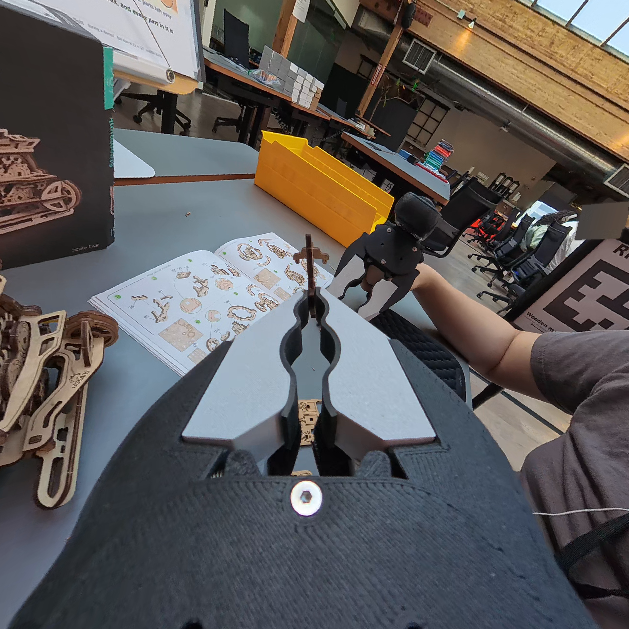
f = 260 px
camera depth of point (302, 387): 11 inches.
point (52, 436) or point (320, 393) in front: Point (52, 436).
more distant of point (440, 548) / point (130, 137): Point (130, 137).
nearer the camera, point (579, 374) or point (581, 49): Point (579, 374).
point (302, 387) distance from point (581, 49): 316 inches.
